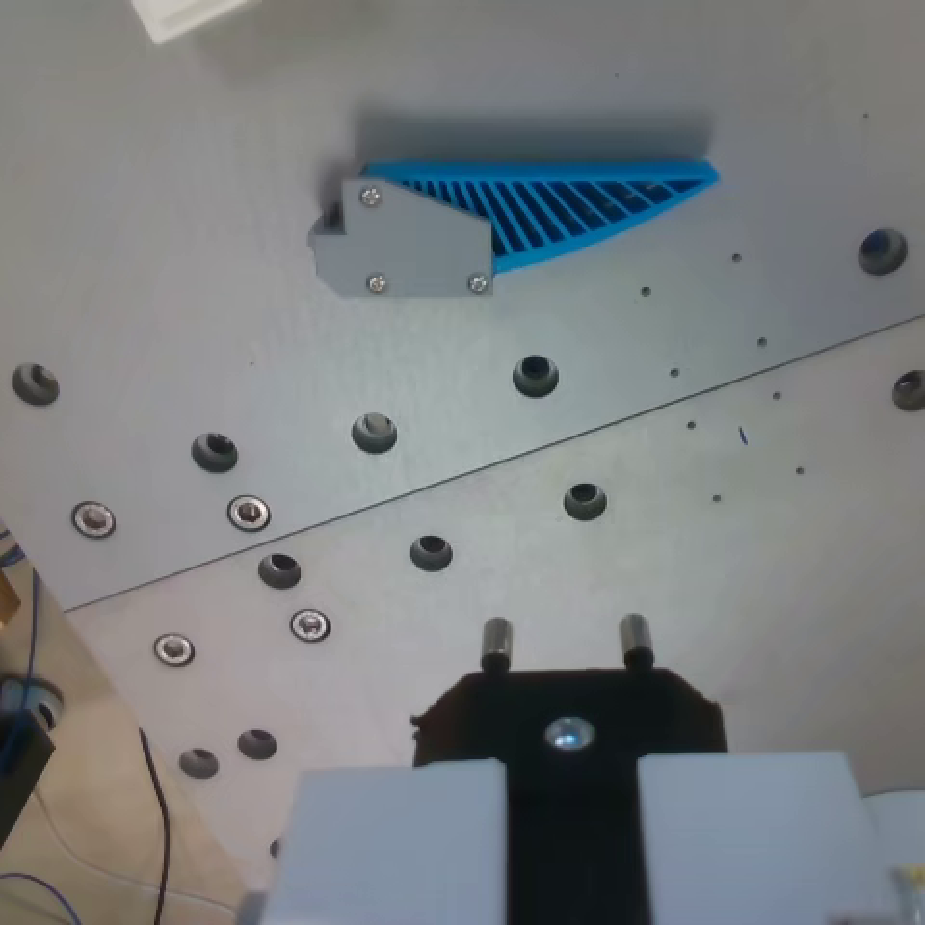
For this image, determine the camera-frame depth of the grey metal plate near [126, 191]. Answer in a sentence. I'd estimate 43.3cm.
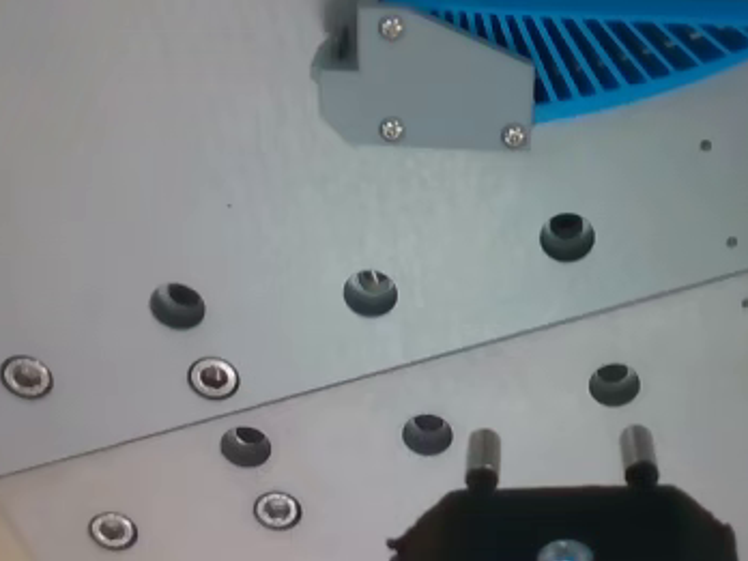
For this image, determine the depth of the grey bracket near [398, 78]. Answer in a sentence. I'd estimate 37.1cm.
